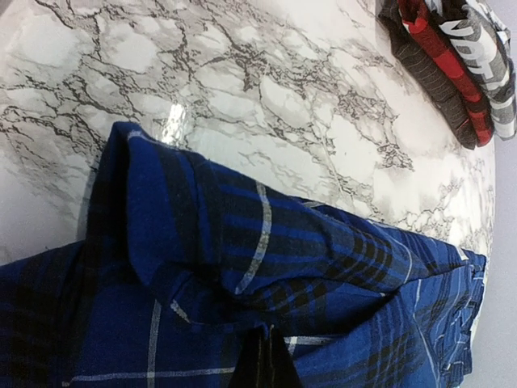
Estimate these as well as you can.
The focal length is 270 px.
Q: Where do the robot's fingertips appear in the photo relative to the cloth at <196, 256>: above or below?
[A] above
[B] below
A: [B]
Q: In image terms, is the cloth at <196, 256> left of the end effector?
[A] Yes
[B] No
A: [A]
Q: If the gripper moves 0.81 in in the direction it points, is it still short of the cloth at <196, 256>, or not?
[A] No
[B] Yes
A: [A]
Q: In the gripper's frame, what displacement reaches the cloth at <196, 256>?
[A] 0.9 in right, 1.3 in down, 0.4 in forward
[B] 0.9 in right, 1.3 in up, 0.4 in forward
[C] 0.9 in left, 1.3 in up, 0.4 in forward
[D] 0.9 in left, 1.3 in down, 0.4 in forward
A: [C]
